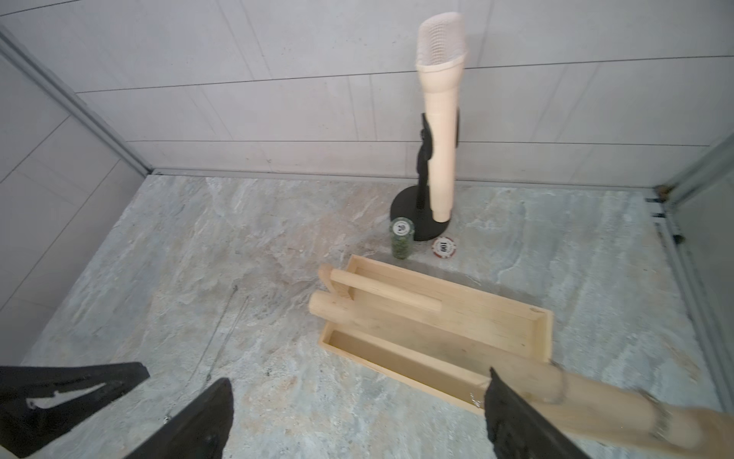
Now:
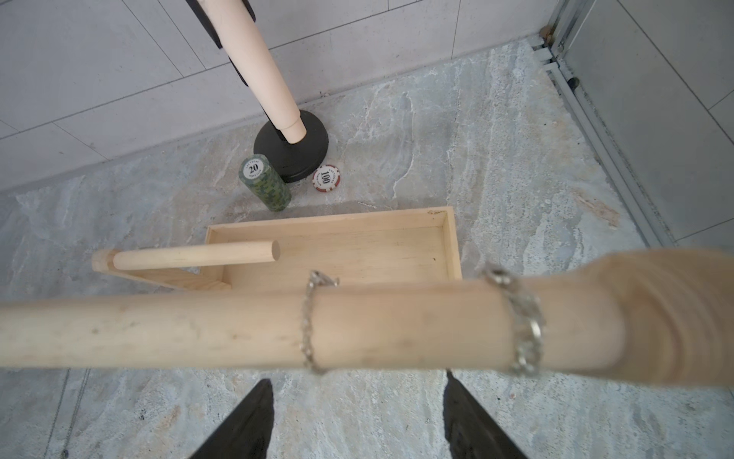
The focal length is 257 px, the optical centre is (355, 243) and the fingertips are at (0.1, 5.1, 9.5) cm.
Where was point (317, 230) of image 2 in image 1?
[432, 287]
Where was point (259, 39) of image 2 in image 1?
[453, 159]
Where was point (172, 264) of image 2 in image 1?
[367, 289]
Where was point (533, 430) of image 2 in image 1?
out of view
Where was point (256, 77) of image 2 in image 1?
[441, 179]
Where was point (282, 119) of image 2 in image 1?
[442, 207]
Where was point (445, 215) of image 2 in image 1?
[543, 315]
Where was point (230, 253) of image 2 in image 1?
[412, 298]
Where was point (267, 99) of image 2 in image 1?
[439, 193]
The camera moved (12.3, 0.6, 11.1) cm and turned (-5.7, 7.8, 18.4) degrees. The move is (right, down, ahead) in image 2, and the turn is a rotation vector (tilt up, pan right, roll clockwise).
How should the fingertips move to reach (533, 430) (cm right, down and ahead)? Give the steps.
In image 1: out of view, so can't triangulate
Depth ≈ 24.0 cm
Right of the camera ≈ 16.7 cm
Down from the camera ≈ 16.3 cm
From the fingertips = (right, down, depth) - fingertips = (16.7, 16.3, 24.0) - (0.1, 5.1, 9.5) = (16.6, 11.2, 14.5) cm
Would closing now pinch that exact spot? no
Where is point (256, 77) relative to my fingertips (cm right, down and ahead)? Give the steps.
In image 1: (441, 179)
Lens distortion: small
Without the rotation = (441, 179) rotated by (5.7, -7.8, -18.4) degrees = (378, 135)
Shift in x = 378 - 256 = 122 px
Pixels from centre = 378 - 355 = 23 px
Depth = (focal length * move right - pixels from centre * move ahead) / shift = (257 * 12.3 - 23 * 11.1) / 122 = (3161.1 - 255.3) / 122 = 2905.8 / 122 = 23.8 cm
Right of the camera ≈ -9.1 cm
Down from the camera ≈ -14.3 cm
From the fingertips = (right, down, depth) - fingertips = (-9.1, -14.3, 23.8) - (0.1, 5.1, 9.5) = (-9.2, -19.4, 14.3) cm
Would closing now pinch that exact spot? no
